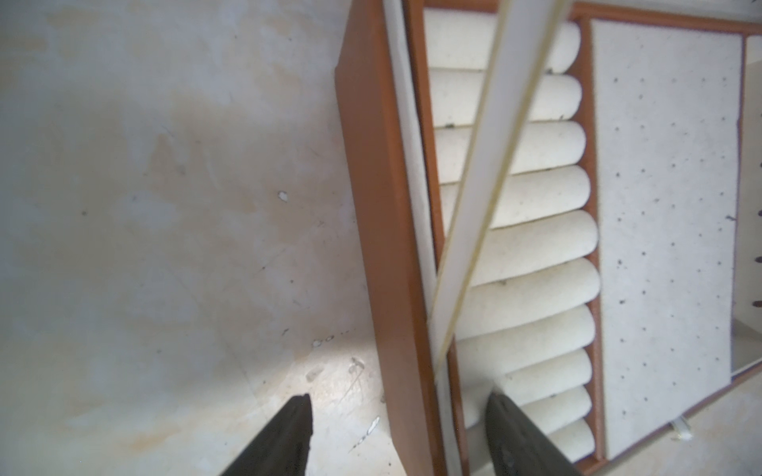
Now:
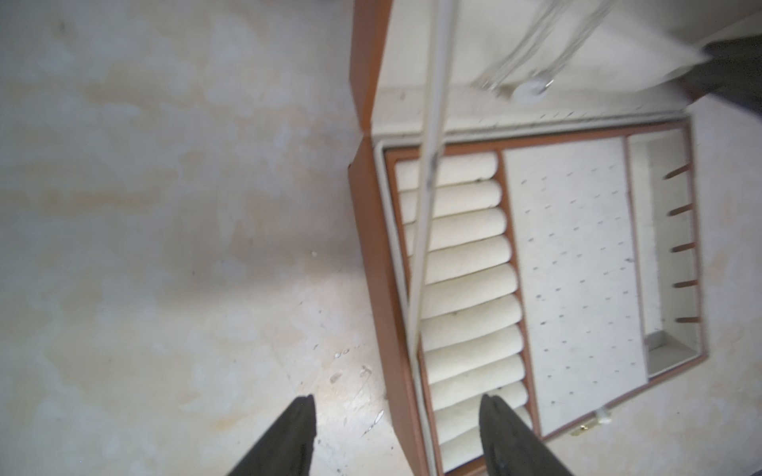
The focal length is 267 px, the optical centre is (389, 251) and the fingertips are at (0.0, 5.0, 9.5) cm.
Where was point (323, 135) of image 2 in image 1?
[297, 14]
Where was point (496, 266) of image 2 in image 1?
[567, 213]
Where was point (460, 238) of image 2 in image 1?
[520, 160]
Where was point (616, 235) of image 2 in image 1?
[719, 181]
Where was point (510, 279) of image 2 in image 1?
[588, 234]
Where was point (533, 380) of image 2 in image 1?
[603, 382]
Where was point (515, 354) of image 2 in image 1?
[583, 346]
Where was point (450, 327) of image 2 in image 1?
[497, 304]
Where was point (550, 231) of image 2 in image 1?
[642, 165]
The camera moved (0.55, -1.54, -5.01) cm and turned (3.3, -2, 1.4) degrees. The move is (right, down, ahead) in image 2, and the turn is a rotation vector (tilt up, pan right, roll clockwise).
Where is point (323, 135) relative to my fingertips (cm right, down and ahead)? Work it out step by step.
Same point in image 1: (297, 14)
Lens distortion: small
With the camera's turn undone = (297, 14) rotated by (-3.3, 2, -1.4) degrees = (306, 45)
Disparity in y = 45 - 135 = -90 px
Pixels from centre = 45 - 251 = -206 px
Depth = (focal length · move down - pixels from centre · move ahead) / disparity = (267 · (-1.54) - (-206) · (-5.01)) / (-90) = (-411.18 - 1032.06) / (-90) = -1443.24 / (-90) = 16.0 cm
Right of the camera ≈ -4.0 cm
Down from the camera ≈ -6.5 cm
From the fingertips = (right, down, depth) - fingertips = (-4.0, -6.5, 16.0) - (0.0, 5.0, 9.5) = (-4.0, -11.5, 6.5) cm
Between the fingers? no
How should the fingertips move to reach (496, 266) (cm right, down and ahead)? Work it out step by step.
Same point in image 1: (567, 213)
Lens distortion: small
With the camera's turn undone = (567, 213) rotated by (-3.3, 2, -1.4) degrees = (579, 223)
Disparity in x = 579 - 496 = 83 px
Pixels from centre = 579 - 389 = 190 px
Depth = (focal length · move right - pixels from centre · move ahead) / disparity = (267 · 0.55 - 190 · (-5.01)) / 83 = (146.85 - (-951.9)) / 83 = 1098.75 / 83 = 13.2 cm
Right of the camera = (x - centre x) · depth / focal length = (496 - 389) · 13.2 / 267 = 5.3 cm
Down from the camera = (y - centre y) · depth / focal length = (266 - 251) · 13.2 / 267 = 0.7 cm
From the fingertips = (right, down, depth) - fingertips = (5.3, 0.7, 13.2) - (0.0, 5.0, 9.5) = (5.3, -4.3, 3.7) cm
Between the fingers? no
